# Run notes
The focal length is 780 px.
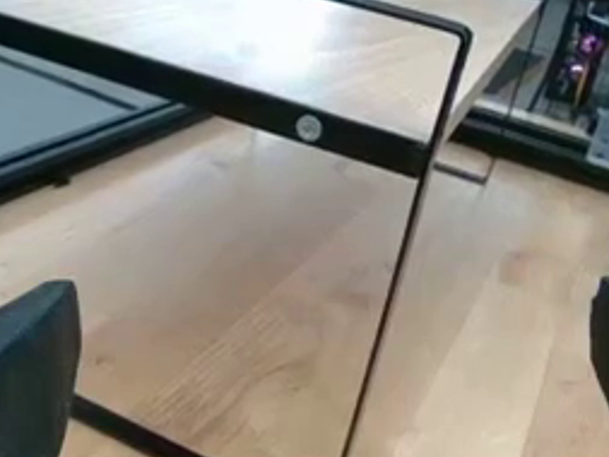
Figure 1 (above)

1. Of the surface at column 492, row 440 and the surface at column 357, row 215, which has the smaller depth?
I'd say the surface at column 492, row 440.
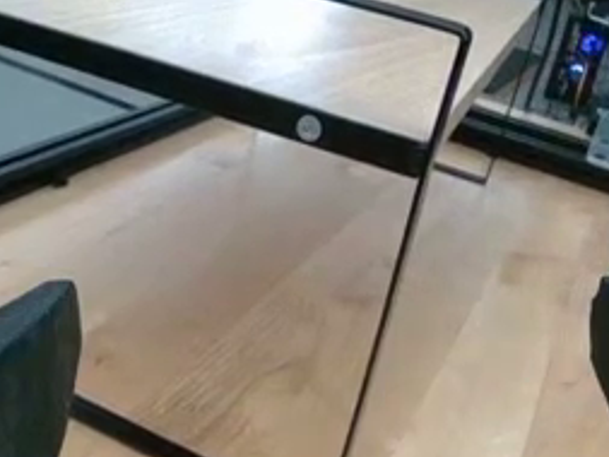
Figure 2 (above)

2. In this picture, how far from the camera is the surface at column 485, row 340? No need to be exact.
That's 411 millimetres.
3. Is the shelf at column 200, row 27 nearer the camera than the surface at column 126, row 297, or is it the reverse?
I'd say the shelf at column 200, row 27.
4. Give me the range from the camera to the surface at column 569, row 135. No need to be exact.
Roughly 713 millimetres.
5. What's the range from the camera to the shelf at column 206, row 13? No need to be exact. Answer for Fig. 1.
The shelf at column 206, row 13 sits about 298 millimetres away.
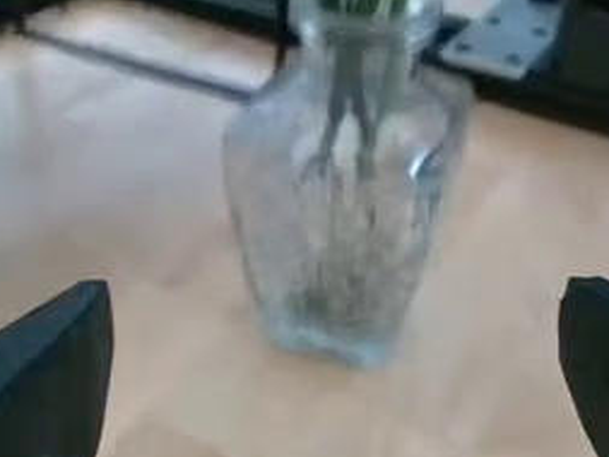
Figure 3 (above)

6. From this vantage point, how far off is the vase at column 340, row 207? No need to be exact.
Maybe 231 millimetres.
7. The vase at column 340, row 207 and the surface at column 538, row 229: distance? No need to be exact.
Somewhere around 152 millimetres.
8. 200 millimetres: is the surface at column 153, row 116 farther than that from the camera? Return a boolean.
True
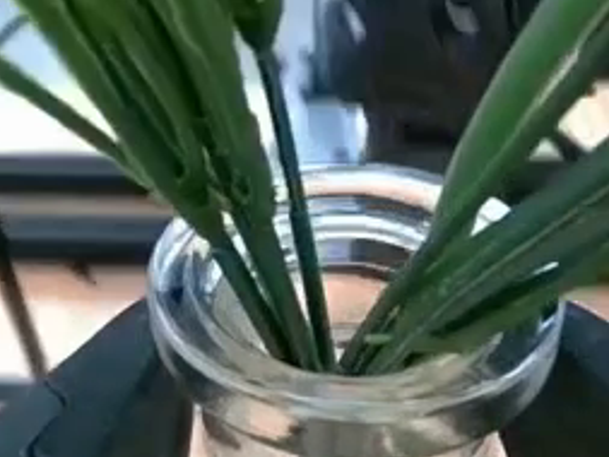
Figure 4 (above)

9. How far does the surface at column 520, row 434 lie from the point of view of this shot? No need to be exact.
Roughly 92 millimetres.
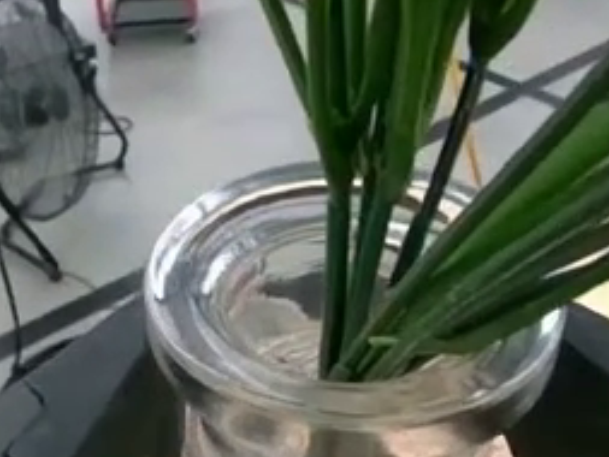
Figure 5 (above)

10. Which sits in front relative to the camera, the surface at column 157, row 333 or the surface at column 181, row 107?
The surface at column 157, row 333 is nearer the lens.
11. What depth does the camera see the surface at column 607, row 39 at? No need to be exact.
2459 millimetres.
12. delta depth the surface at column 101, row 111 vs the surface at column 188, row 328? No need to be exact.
Depth difference is 1859 millimetres.
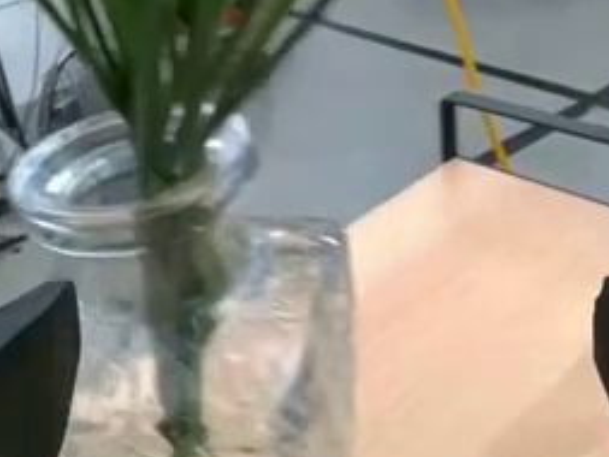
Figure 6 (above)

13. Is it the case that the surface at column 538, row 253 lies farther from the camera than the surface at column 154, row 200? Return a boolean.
True
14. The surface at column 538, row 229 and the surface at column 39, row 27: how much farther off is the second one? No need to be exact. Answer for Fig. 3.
By about 147 millimetres.
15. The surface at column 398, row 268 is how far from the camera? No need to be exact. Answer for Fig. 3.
Roughly 240 millimetres from the viewpoint.
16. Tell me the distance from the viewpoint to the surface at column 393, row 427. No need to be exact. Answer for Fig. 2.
About 336 millimetres.
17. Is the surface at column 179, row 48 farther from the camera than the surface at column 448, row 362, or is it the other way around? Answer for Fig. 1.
I think the surface at column 448, row 362.
